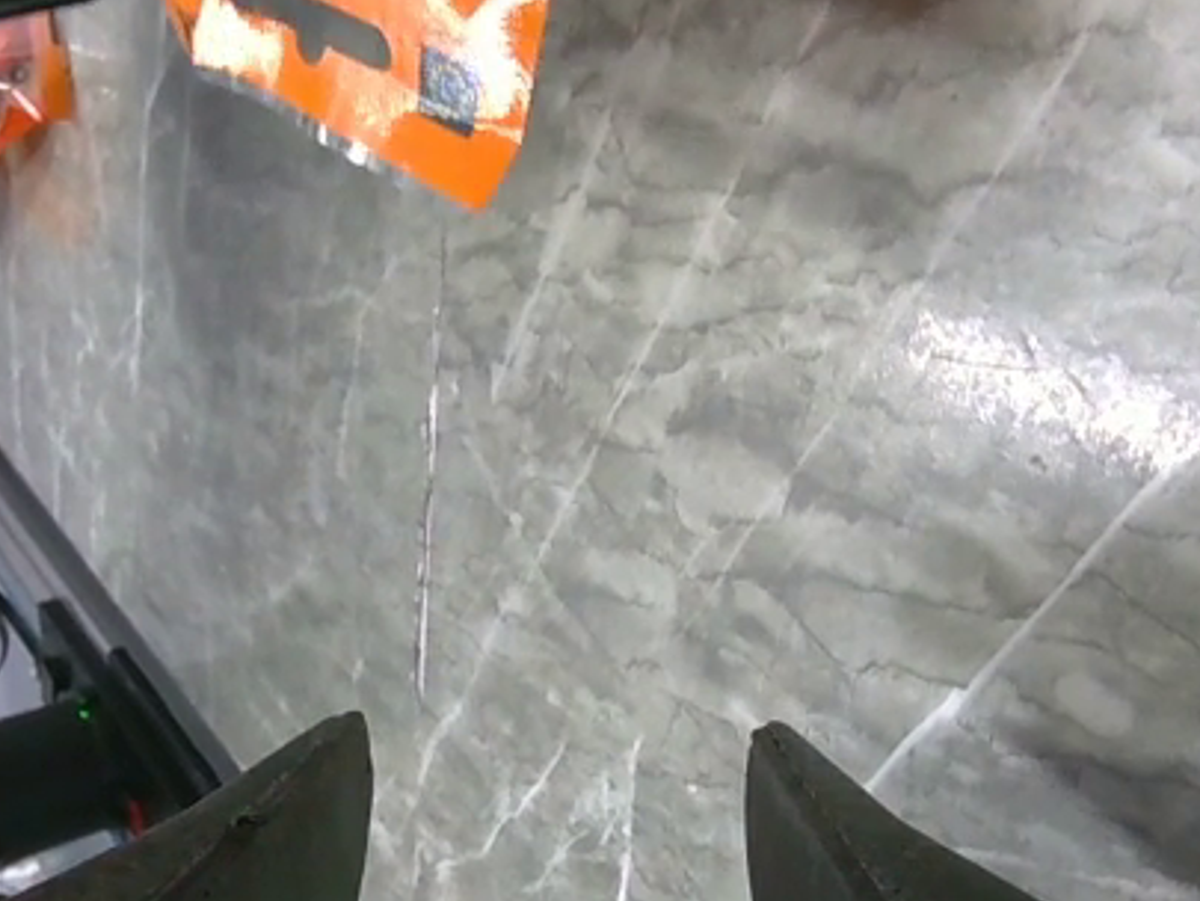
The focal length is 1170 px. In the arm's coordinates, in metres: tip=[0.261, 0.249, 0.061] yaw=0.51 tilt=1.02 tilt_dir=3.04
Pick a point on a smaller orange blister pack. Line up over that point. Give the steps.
Smaller orange blister pack: pixel (386, 16)
Spot straight below the gripper: (821, 655)
Offset right in the picture: about -0.012 m
Offset up in the picture: about 0.085 m
Picture right, in the arm's axes = (cos(yaw), sin(yaw)) = (cos(0.51), sin(0.51)) = (0.873, 0.488)
Picture up, in the arm's axes = (-sin(yaw), cos(yaw)) = (-0.488, 0.873)
Move = offset right * picture right + offset up * picture up = -0.012 * (0.873, 0.488) + 0.085 * (-0.488, 0.873) = (-0.052, 0.068) m
New position = tip + move = (0.261, 0.249) + (-0.052, 0.068) = (0.209, 0.317) m
Length of the move = sqrt((-0.052)^2 + 0.068^2) = 0.086 m
Lined up already (within 0.02 m)? 0.086 >= 0.02, so no
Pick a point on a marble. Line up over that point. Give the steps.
Marble: pixel (961, 357)
Spot straight below the gripper: (821, 655)
Offset right in the picture: about 0.020 m
Offset up in the picture: about 0.047 m
Picture right, in the arm's axes = (cos(yaw), sin(yaw)) = (cos(0.51), sin(0.51)) = (0.873, 0.488)
Picture up, in the arm's axes = (-sin(yaw), cos(yaw)) = (-0.488, 0.873)
Move = offset right * picture right + offset up * picture up = 0.020 * (0.873, 0.488) + 0.047 * (-0.488, 0.873) = (-0.005, 0.051) m
New position = tip + move = (0.261, 0.249) + (-0.005, 0.051) = (0.256, 0.300) m
Length of the move = sqrt((-0.005)^2 + 0.051^2) = 0.051 m
Lined up already (within 0.02 m)? 0.051 >= 0.02, so no
